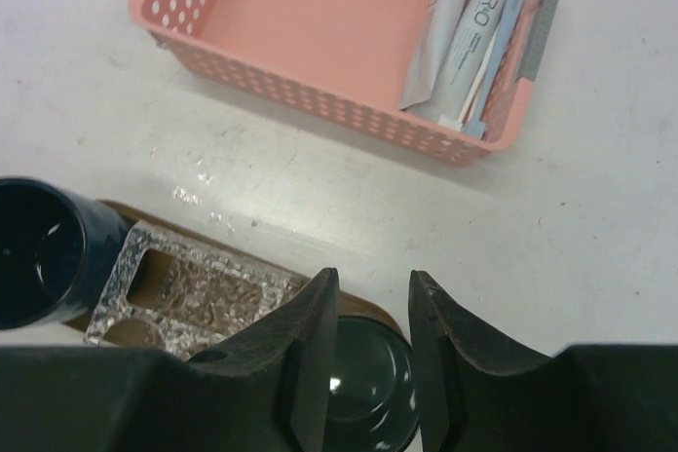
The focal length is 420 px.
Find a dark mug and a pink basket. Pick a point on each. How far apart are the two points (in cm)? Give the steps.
Dark mug: at (47, 234), depth ≈ 31.0 cm
Pink basket: at (310, 49), depth ≈ 39.2 cm
Gap across the image ≈ 24.9 cm
Depth gap = 39.2 - 31.0 = 8.2 cm
Straight-line distance = √(gap across the image² + depth gap²) = √(24.9² + 8.2²) = 26.2 cm
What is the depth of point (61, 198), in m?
0.248
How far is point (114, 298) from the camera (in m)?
0.247
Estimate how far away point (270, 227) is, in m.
0.367
